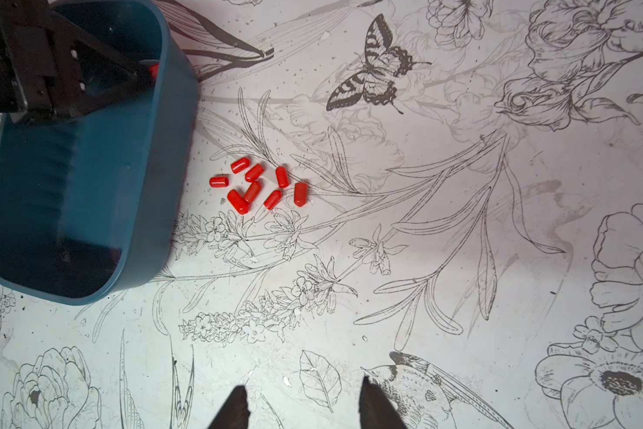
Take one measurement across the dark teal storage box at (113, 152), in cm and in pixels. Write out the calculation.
Real span ≈ 17.5 cm
Opposite edges: (1, 129), (185, 167)
Span in pixels = √((185 - 1)² + (167 - 129)²) = 188 px
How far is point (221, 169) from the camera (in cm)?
28.6
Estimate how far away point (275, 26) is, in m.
0.286
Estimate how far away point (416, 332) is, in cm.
23.2
